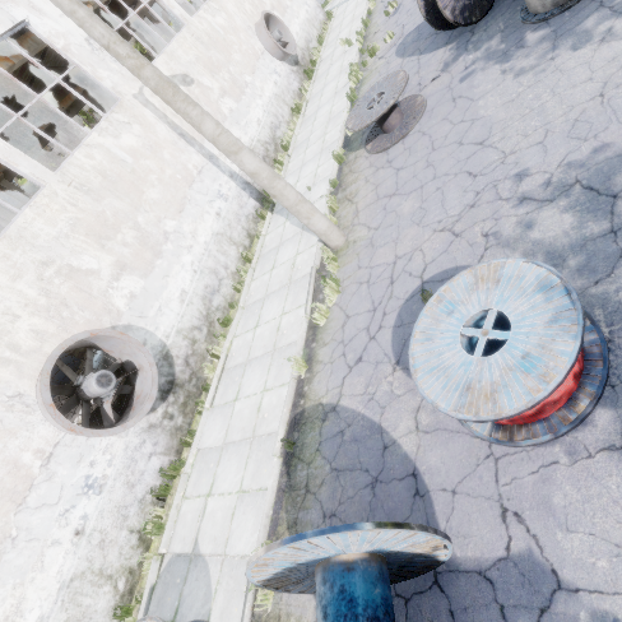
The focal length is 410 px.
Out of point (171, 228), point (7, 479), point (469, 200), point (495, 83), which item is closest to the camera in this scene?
point (469, 200)

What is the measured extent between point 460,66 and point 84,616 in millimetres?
14387

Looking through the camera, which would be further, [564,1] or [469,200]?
[564,1]

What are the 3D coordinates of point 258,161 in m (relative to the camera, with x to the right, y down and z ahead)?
(-1.05, -3.09, 8.36)

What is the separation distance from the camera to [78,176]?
1056 cm

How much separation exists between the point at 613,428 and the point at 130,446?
906 cm

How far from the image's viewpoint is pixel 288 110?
18.5 meters

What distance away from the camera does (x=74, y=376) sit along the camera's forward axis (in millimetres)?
9427

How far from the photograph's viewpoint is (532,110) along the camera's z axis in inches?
283

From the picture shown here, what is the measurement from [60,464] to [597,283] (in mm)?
9723

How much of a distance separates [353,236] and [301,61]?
16.1 m

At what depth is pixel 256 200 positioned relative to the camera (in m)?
15.0

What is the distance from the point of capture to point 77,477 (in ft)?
28.3

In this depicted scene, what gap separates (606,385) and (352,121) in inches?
365

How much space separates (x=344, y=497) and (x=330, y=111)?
1418cm

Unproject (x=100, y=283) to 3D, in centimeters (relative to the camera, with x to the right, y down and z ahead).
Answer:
(-492, -68, 1011)

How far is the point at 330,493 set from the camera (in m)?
6.27

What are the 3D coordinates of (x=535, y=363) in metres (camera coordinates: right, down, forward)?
(2.30, 0.53, 3.98)

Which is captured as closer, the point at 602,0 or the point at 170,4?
the point at 602,0

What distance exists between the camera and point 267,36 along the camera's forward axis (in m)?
18.4

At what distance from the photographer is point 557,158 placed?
6.18 m

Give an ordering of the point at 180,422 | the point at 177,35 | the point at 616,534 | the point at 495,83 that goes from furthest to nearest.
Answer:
the point at 177,35, the point at 180,422, the point at 495,83, the point at 616,534
